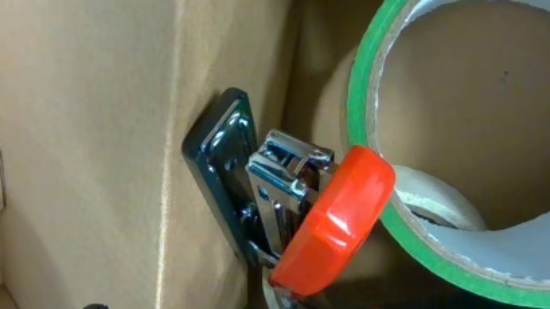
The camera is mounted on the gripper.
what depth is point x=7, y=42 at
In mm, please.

135 mm

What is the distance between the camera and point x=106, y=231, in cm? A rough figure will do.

11 cm

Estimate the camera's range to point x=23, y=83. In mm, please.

132 mm

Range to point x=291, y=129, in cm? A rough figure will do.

18 cm

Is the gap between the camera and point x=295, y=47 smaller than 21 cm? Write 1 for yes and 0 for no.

1

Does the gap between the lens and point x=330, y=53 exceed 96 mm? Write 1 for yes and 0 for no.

1

